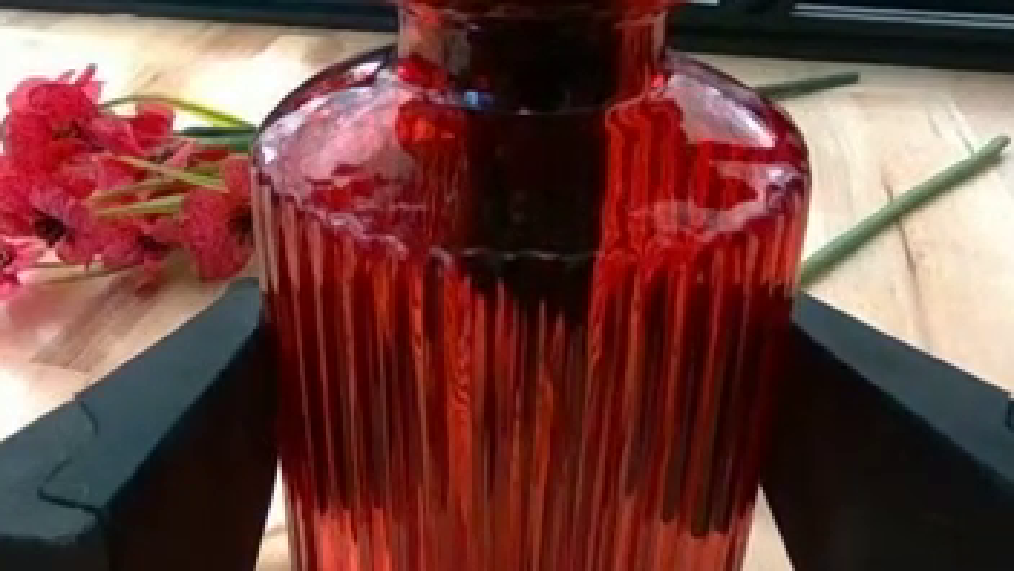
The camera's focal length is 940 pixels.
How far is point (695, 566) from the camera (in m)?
0.089
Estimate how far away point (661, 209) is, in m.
0.077
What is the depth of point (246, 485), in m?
0.089
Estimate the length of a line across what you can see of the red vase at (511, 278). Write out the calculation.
Real span ~ 4.9 cm
Edges: (266, 278), (796, 278)
Span in the image = 796 - 266 = 530 px
